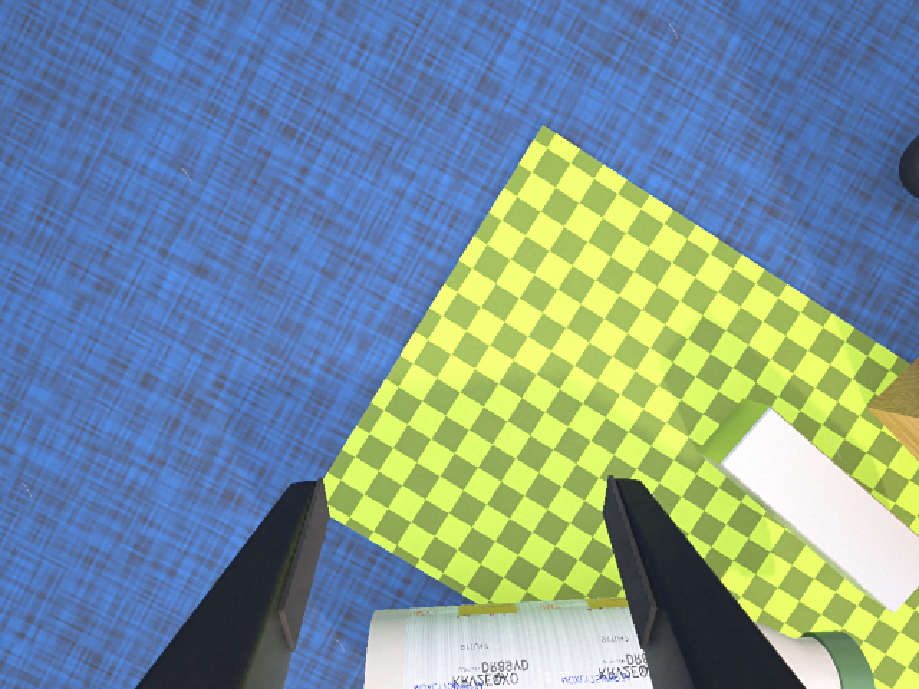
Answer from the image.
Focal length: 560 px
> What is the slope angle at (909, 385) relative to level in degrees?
90
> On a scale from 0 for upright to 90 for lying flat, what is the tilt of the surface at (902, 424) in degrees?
0
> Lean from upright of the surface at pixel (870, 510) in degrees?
90
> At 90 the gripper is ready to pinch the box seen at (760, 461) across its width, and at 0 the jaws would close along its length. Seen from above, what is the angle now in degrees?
41
